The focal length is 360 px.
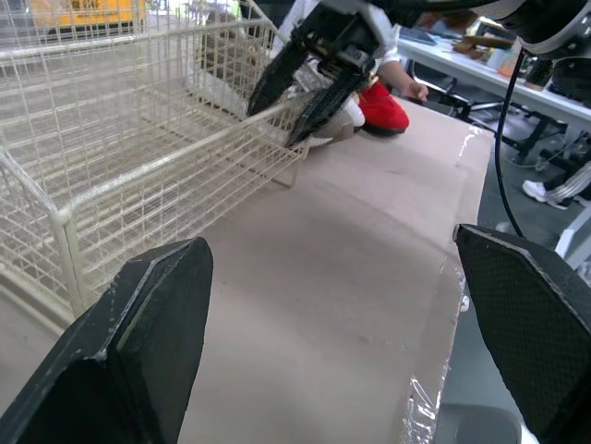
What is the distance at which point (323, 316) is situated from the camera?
0.241 metres

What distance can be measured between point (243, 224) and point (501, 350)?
9.28 inches

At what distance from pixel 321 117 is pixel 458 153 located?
32.4 cm

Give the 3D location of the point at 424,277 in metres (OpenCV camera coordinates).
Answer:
(0.101, 0.045, 0.291)

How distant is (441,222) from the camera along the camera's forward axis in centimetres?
36.1

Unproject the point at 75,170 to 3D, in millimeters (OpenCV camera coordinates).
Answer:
(-187, -43, 305)

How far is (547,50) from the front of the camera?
290 mm

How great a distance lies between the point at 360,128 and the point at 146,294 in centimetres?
48.9

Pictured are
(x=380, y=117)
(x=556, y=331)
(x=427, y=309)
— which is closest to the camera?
(x=556, y=331)

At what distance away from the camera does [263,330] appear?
0.223 metres

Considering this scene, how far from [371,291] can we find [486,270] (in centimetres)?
19.0

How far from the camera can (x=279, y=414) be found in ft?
0.607

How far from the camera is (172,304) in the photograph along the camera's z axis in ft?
0.226

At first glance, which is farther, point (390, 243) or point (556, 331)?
point (390, 243)

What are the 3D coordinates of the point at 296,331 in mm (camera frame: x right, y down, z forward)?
(0, 68, 227)

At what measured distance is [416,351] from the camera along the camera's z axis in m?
0.233

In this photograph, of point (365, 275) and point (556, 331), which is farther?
point (365, 275)

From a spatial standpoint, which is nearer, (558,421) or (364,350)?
(558,421)

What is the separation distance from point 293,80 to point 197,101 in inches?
6.88

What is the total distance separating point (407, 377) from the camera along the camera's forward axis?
0.712 feet

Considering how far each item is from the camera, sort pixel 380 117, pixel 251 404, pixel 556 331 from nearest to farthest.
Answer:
pixel 556 331, pixel 251 404, pixel 380 117

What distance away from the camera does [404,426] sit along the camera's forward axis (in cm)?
19.3

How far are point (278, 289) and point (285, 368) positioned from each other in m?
0.059
